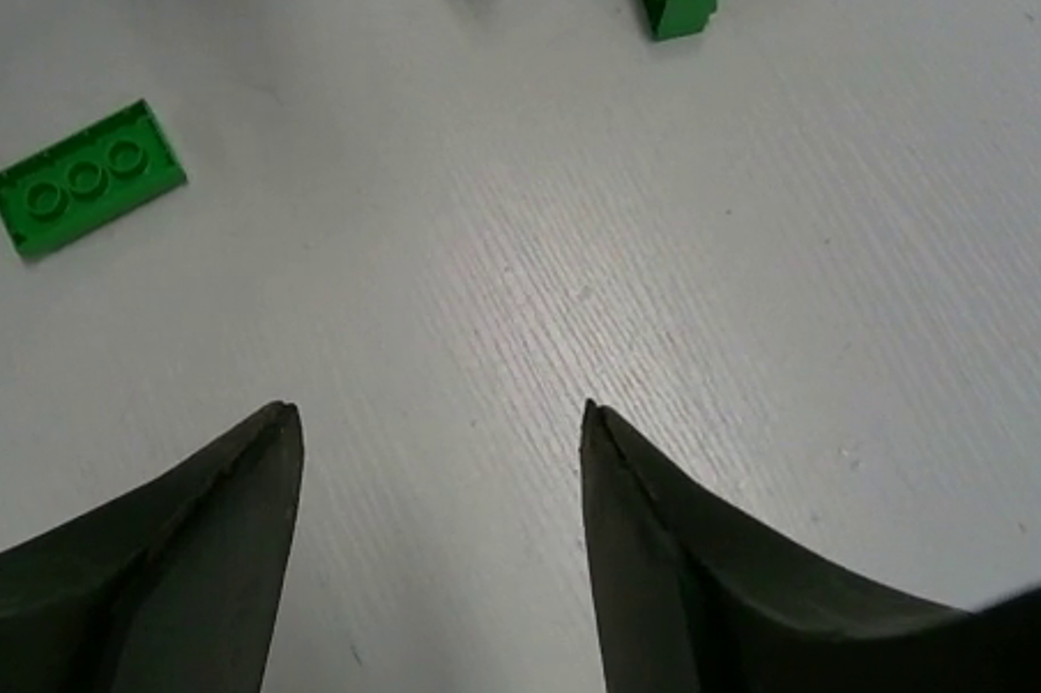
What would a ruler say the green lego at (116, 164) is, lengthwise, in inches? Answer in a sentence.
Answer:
The real-world length of the green lego at (116, 164) comes to approximately 2.5 in.
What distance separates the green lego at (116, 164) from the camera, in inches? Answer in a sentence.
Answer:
In camera coordinates, the green lego at (116, 164) has a depth of 12.8 in.
